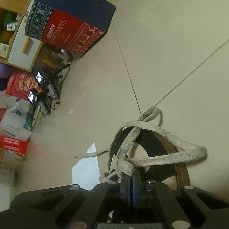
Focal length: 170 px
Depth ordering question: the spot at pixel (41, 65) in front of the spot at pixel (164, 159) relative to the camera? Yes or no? no
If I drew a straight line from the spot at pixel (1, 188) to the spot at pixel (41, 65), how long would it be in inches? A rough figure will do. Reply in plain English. 77 inches
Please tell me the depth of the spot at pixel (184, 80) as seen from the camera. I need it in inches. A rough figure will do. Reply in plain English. 9 inches or so.
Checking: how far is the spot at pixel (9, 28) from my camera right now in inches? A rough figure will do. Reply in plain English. 35 inches or so.
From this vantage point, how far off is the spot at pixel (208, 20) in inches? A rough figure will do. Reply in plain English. About 9 inches.
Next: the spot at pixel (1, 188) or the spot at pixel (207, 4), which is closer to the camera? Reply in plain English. The spot at pixel (207, 4), I think.
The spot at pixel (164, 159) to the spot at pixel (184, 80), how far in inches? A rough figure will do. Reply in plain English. It's about 5 inches.
